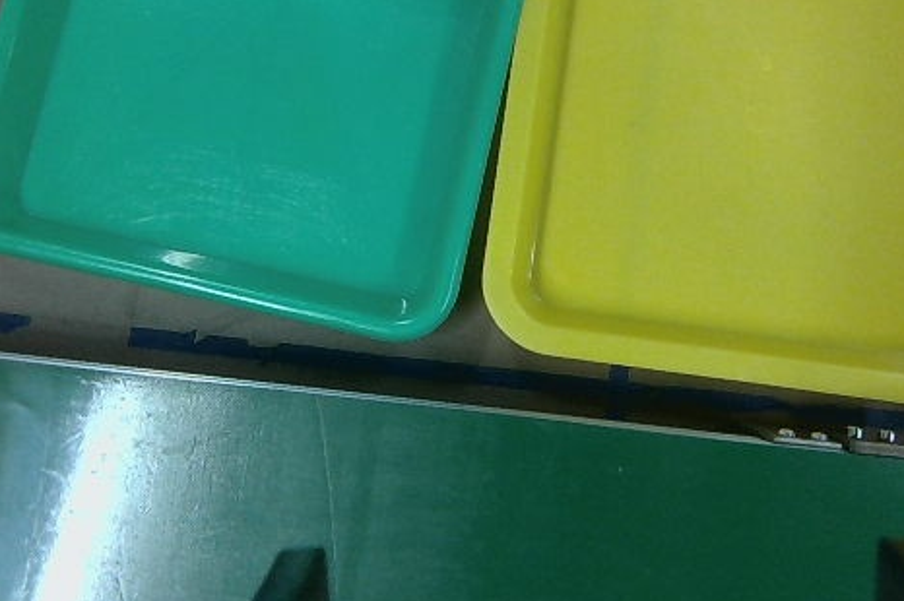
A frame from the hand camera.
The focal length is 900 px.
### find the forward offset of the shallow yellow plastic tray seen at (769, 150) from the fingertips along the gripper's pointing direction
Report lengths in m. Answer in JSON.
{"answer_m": 0.317}

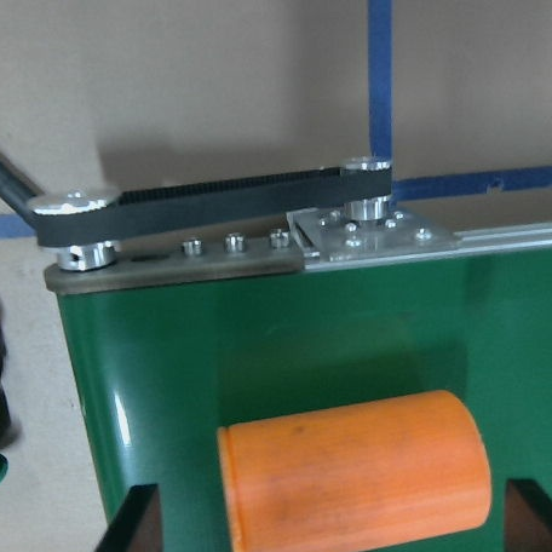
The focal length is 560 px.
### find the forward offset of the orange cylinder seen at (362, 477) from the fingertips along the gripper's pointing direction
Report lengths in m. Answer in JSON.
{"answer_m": 0.009}

